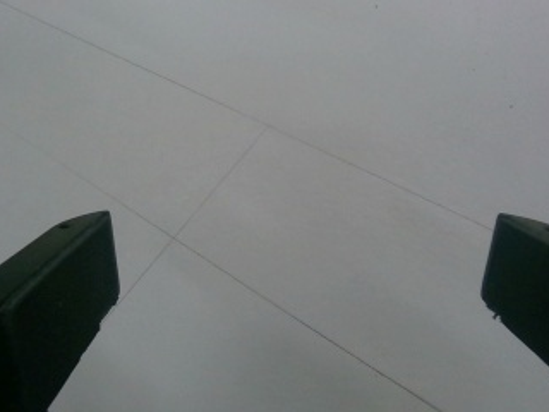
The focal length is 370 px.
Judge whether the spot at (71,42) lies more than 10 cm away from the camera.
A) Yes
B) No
A
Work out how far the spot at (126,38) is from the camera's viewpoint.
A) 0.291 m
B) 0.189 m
A
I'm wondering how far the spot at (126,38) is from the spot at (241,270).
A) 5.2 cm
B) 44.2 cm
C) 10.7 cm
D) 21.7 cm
D
